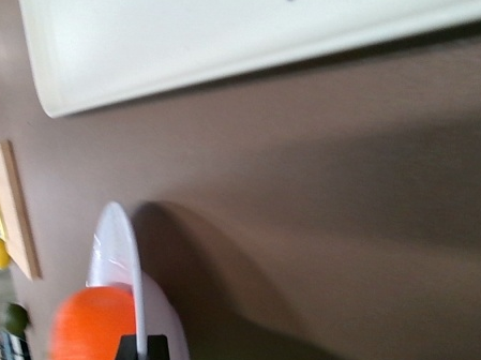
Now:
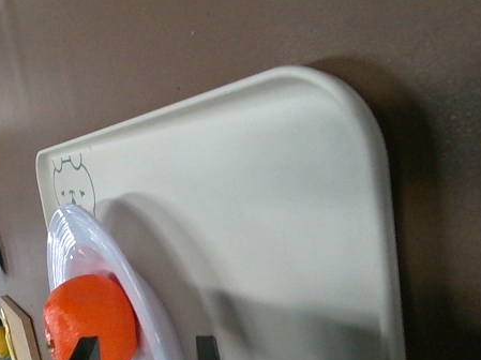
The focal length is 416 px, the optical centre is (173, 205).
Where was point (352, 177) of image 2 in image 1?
out of view
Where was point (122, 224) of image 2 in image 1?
out of view
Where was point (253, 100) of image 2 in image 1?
out of view
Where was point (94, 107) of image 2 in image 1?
out of view
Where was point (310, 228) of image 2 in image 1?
out of view
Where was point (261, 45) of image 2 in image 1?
out of view
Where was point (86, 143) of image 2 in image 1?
out of view
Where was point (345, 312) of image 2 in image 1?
out of view
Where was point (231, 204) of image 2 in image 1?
out of view
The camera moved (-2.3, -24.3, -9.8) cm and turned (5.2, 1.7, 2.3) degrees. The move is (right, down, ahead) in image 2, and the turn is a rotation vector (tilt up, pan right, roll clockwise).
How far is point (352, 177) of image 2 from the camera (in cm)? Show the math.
Same point in image 1: out of view, so can't triangulate
Estimated depth ≈ 12.9 cm
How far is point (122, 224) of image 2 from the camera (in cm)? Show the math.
Same point in image 1: out of view, so can't triangulate
Estimated depth ≈ 29.8 cm
